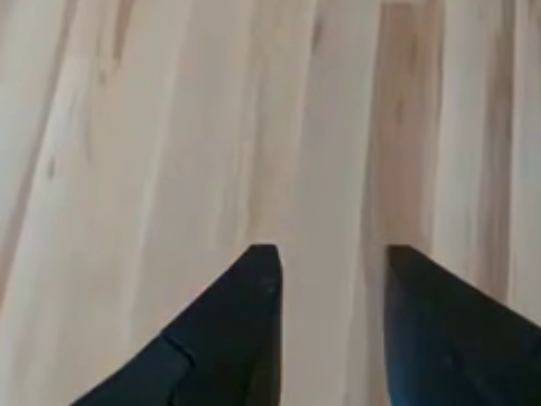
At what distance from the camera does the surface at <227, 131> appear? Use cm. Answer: I'd estimate 47.9 centimetres.
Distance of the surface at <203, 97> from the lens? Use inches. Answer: The depth is 19.3 inches.
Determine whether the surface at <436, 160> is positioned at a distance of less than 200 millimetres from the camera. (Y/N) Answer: N
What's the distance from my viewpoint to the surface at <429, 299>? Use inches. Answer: The depth is 3.4 inches.
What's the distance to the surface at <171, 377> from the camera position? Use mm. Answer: The depth is 67 millimetres.
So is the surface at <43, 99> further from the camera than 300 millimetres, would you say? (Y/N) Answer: Y
